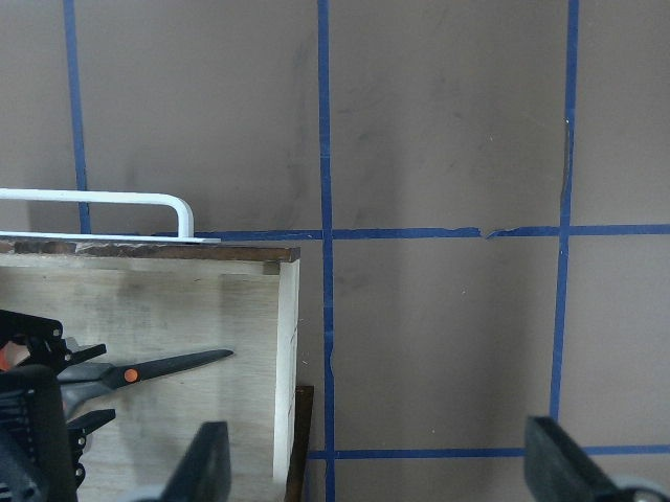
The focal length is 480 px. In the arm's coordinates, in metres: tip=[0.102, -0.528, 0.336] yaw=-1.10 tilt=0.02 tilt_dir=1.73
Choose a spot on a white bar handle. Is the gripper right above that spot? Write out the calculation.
White bar handle: pixel (13, 194)
Going straight down, the gripper lands at: (356, 279)
Error right in the image ≈ -0.243 m
Error up in the image ≈ 0.087 m
Image right, in the arm's axes = (cos(yaw), sin(yaw)) = (cos(-1.10), sin(-1.10)) = (0.454, -0.891)
Image up, in the arm's axes = (-sin(yaw), cos(yaw)) = (0.891, 0.454)
Move = error right × image right + error up × image up = -0.243 × (0.454, -0.891) + 0.087 × (0.891, 0.454) = (-0.033, 0.256) m
New position = tip + move = (0.102, -0.528) + (-0.033, 0.256) = (0.069, -0.272) m
Distance to move = √((-0.033)² + 0.256²) = 0.258 m
Lined up (within 0.02 m)? 0.258 ≥ 0.02, so no
